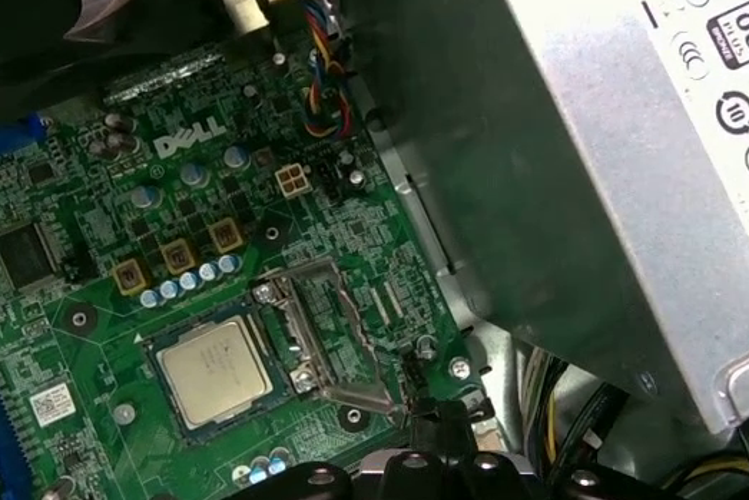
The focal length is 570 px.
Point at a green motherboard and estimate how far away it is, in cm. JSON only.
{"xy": [79, 318], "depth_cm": 20.4}
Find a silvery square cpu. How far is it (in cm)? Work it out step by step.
Pixel: (209, 370)
Edges: (198, 326), (236, 416)
Span in the image = sqrt((236 - 198)**2 + (416 - 326)**2) = 98 px
Real span ~ 3.5 cm
Distance = focal length * real span / span in the image = 570 * 3.5 / 98 = 20.4 cm
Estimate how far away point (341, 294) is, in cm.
21.6
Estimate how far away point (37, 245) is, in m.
0.204
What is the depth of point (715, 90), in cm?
8.6
